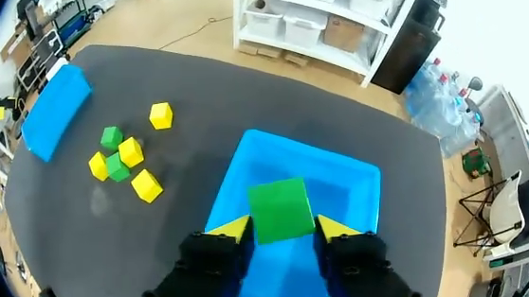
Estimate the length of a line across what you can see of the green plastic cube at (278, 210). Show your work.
Physical size ≈ 3.5 cm
Edges: (252, 217), (309, 204)
Size in pixels = sqrt((309 - 252)^2 + (217 - 204)^2) = 58 px
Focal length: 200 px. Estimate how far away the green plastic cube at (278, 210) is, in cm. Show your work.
Distance from the camera = focal length * physical size / size in pixels = 200 * 3.5 / 58 = 12.1 cm
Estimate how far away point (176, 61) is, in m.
0.36
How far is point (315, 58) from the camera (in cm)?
156.1
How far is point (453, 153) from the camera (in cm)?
123.3
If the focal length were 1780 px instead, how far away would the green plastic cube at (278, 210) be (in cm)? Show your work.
Distance from the camera = focal length * physical size / size in pixels = 1780 * 3.5 / 58 = 107.4 cm
